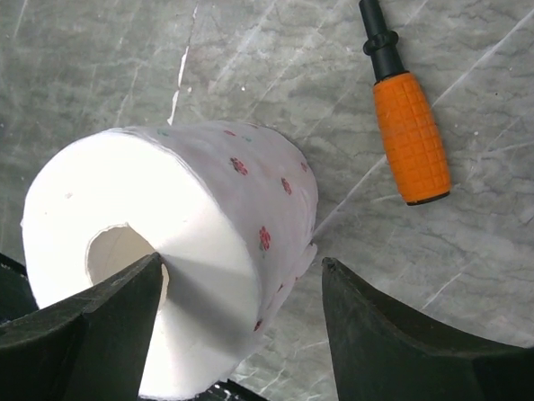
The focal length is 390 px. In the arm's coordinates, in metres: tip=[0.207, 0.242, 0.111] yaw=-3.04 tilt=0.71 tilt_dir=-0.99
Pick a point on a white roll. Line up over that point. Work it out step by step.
White roll: at (195, 192)
Where the gripper would land: (239, 262)
Offset right in the picture ≈ -0.009 m
Offset up in the picture ≈ 0.029 m
Picture right, in the arm's axes = (cos(yaw), sin(yaw)) = (cos(-3.04), sin(-3.04)) = (-0.995, -0.101)
Picture up, in the arm's axes = (-sin(yaw), cos(yaw)) = (0.101, -0.995)
Move = offset right × picture right + offset up × picture up = -0.009 × (-0.995, -0.101) + 0.029 × (0.101, -0.995) = (0.012, -0.028) m
New position = tip + move = (0.207, 0.242) + (0.012, -0.028) = (0.219, 0.214) m
Length of the move = √(0.012² + (-0.028)²) = 0.030 m
Lined up to begin with (within 0.02 m)? 0.030 ≥ 0.02, so no
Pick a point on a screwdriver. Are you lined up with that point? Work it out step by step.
Screwdriver: at (414, 153)
Where the gripper would land: (239, 262)
Offset right in the picture ≈ 0.059 m
Offset up in the picture ≈ 0.036 m
Picture right, in the arm's axes = (cos(yaw), sin(yaw)) = (cos(-3.04), sin(-3.04)) = (-0.995, -0.101)
Picture up, in the arm's axes = (-sin(yaw), cos(yaw)) = (0.101, -0.995)
Move = offset right × picture right + offset up × picture up = 0.059 × (-0.995, -0.101) + 0.036 × (0.101, -0.995) = (-0.055, -0.042) m
New position = tip + move = (0.207, 0.242) + (-0.055, -0.042) = (0.152, 0.200) m
Length of the move = √((-0.055)² + (-0.042)²) = 0.069 m
Lined up (within 0.02 m)? 0.069 ≥ 0.02, so no
